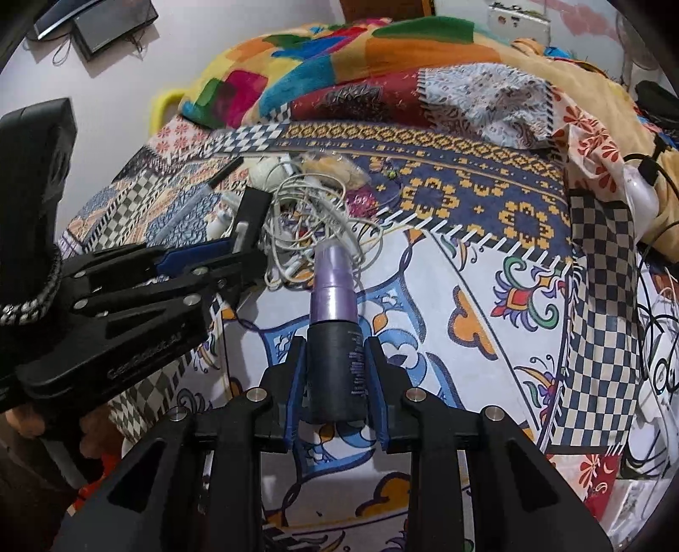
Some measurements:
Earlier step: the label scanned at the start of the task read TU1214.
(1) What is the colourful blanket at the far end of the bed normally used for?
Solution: It is normally used for keeping someone warm in bed.
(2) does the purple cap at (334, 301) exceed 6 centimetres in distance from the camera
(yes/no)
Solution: yes
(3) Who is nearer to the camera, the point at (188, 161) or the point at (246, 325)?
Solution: the point at (246, 325)
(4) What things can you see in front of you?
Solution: I can see a bottle, a pile of tangled white cables, a patterned bedspread, a colourful patchwork-style blanket and another black gripper.
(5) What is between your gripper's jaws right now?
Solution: A black bottle with a purple top.
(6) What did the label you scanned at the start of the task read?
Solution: The label read TU1214.
